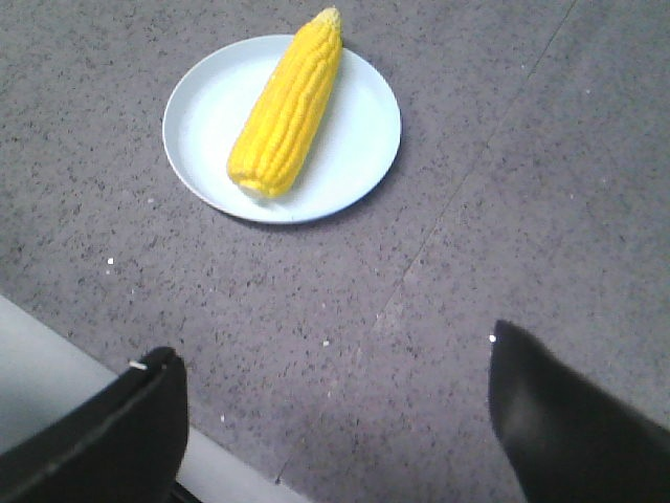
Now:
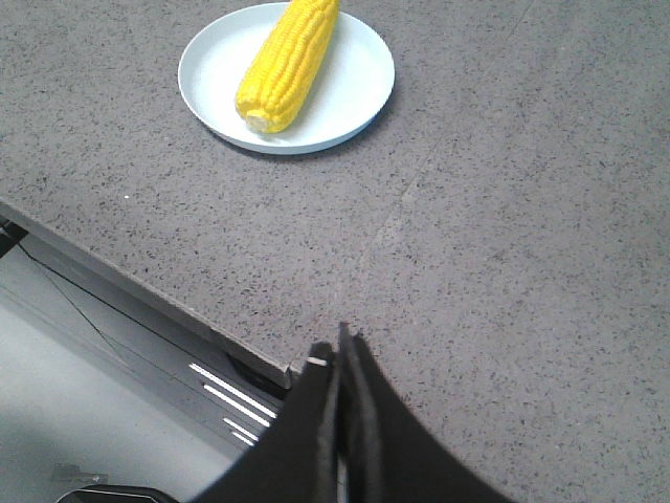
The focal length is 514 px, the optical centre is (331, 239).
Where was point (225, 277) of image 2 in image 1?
[212, 371]
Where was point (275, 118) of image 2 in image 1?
[272, 190]
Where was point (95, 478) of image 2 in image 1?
hidden
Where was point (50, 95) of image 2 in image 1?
[24, 144]
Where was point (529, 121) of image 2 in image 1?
[546, 183]
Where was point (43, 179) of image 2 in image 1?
[18, 249]
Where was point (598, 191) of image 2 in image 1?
[615, 272]
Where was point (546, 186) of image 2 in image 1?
[560, 264]
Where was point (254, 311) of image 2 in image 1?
[243, 413]
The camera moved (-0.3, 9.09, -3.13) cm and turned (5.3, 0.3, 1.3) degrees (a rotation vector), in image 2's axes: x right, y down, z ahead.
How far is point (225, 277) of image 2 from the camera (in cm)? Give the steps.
Same point in image 1: (212, 371)
Lens distortion: small
With the camera's turn undone = (212, 371) rotated by (-5.3, -0.3, -1.3) degrees = (209, 426)
Disparity in y = 426 − 277 = 149 px
Pixels from centre = 426 − 239 = 187 px
Depth = (focal length × move down − pixels from centre × move ahead) / disparity = (514 × 9.09 − 187 × (-3.13)) / 149 = (4672.26 − (-585.31)) / 149 = 5257.57 / 149 = 35.3 cm
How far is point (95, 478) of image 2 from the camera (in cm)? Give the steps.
Same point in image 1: hidden, so can't triangulate
Depth by eye ≈ 109.0 cm
